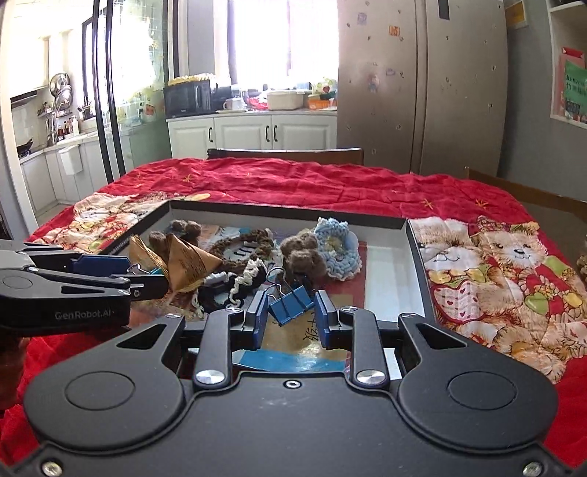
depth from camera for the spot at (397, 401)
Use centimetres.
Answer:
approximately 4.7 centimetres
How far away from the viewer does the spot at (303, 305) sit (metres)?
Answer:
approximately 0.135 metres
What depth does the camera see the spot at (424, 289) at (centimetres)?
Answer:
approximately 19.9 centimetres
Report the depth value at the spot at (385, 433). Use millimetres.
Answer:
approximately 38 millimetres
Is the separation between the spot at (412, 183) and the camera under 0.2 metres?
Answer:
no
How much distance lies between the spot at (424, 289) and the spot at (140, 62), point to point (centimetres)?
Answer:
approximately 239.4 centimetres
